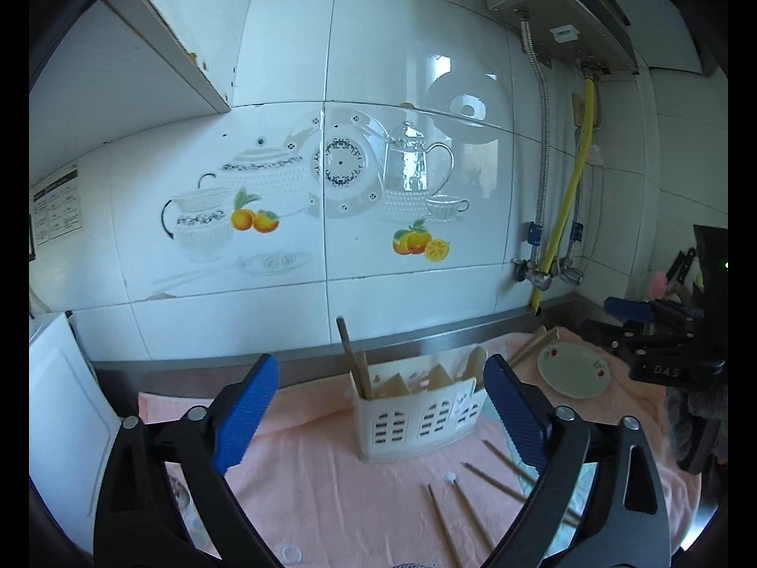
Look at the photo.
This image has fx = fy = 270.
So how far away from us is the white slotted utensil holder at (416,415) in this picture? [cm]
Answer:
29.9
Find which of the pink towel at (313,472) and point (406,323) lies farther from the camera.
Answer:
point (406,323)
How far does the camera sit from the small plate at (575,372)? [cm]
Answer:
46.0
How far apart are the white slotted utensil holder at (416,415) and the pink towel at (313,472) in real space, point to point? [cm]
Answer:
17.2
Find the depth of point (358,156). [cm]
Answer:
32.8
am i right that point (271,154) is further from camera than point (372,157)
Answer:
no
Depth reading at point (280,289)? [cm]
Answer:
35.8
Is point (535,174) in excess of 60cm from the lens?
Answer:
no
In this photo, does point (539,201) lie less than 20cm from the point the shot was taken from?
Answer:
no
